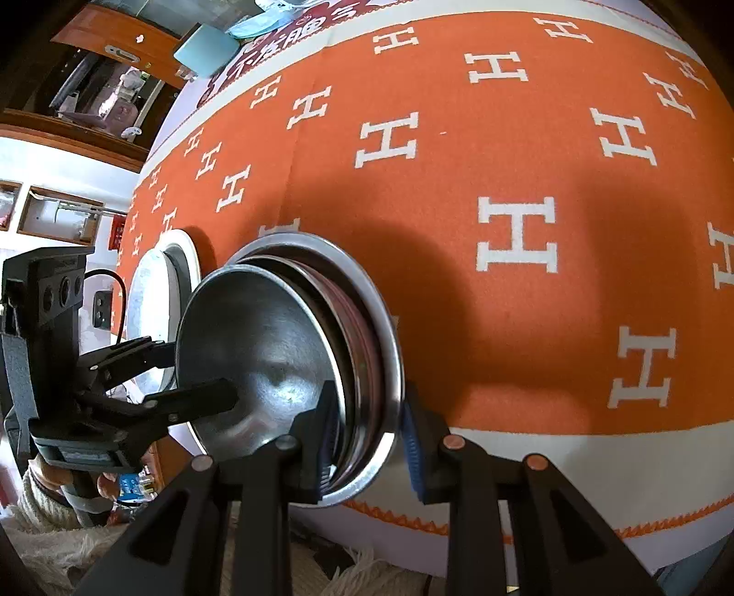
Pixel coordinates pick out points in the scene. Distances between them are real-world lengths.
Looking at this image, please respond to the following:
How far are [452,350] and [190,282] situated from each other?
243 millimetres

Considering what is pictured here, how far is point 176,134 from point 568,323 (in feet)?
2.245

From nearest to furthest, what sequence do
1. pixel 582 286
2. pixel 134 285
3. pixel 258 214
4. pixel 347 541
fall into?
1. pixel 582 286
2. pixel 347 541
3. pixel 258 214
4. pixel 134 285

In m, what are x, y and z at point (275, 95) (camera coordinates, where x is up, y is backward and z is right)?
(0.258, -0.239, -0.109)

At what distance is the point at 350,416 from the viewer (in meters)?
0.096

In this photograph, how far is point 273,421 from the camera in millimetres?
142

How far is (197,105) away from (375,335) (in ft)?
1.995

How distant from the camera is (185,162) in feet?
1.069

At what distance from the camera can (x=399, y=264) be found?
0.529 ft

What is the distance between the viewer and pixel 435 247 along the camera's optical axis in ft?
0.499

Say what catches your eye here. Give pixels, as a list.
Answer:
- blue box (207,51)

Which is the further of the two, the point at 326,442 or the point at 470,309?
the point at 470,309

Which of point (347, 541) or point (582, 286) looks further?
point (347, 541)

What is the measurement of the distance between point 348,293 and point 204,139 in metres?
0.397

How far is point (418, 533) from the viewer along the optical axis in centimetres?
14.2

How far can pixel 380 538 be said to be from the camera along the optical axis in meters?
0.153

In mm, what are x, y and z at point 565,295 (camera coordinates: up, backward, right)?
(10, -118, 102)

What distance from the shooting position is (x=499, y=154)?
0.446ft
